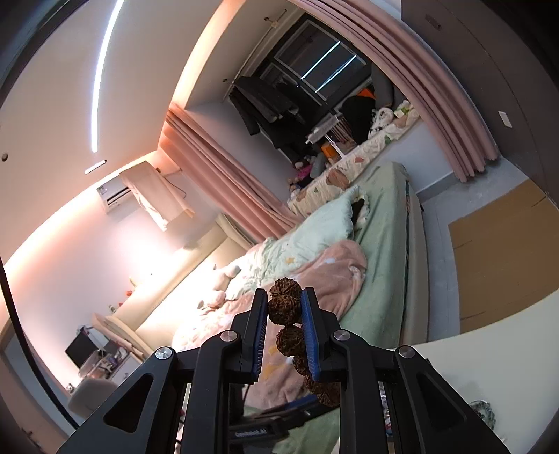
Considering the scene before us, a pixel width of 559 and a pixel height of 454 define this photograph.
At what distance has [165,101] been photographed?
1.703 meters

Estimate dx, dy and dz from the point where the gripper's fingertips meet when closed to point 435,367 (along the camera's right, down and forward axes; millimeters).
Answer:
(236, 160, 95)

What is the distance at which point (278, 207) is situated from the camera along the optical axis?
2.132 meters

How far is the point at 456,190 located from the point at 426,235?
47.1 cm

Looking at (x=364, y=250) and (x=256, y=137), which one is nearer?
(x=364, y=250)

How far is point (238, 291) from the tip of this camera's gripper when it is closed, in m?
1.284

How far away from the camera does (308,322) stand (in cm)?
9.0

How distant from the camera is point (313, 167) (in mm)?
2313

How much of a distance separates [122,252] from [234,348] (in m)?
2.459

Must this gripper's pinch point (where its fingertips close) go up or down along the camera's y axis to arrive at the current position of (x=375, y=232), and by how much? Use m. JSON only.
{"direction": "up", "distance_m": 0.066}

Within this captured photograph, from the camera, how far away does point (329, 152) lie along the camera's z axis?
5.604 ft

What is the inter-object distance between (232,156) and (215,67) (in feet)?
3.655

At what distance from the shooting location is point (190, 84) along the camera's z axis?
1769 mm

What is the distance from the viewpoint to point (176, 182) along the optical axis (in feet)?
8.264

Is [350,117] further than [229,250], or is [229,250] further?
[229,250]

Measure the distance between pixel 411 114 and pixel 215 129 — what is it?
2.026m

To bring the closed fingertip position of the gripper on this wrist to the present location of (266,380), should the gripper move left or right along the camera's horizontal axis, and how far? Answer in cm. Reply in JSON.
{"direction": "left", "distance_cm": 3.7}

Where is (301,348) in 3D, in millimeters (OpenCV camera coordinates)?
(11, 61, 111)

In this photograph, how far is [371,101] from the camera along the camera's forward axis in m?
1.641

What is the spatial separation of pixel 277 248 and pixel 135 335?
1.559 m

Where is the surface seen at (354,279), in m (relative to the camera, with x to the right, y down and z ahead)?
(0.210, 0.115, 0.596)

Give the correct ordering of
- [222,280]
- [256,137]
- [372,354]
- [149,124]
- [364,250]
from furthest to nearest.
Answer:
1. [256,137]
2. [149,124]
3. [222,280]
4. [364,250]
5. [372,354]

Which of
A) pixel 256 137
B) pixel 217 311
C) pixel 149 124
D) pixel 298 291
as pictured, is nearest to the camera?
pixel 298 291

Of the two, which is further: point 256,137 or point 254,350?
point 256,137

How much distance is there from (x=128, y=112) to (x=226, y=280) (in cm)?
187.9

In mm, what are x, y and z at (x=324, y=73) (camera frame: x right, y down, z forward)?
(506, -1988, 1959)

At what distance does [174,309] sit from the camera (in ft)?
5.780
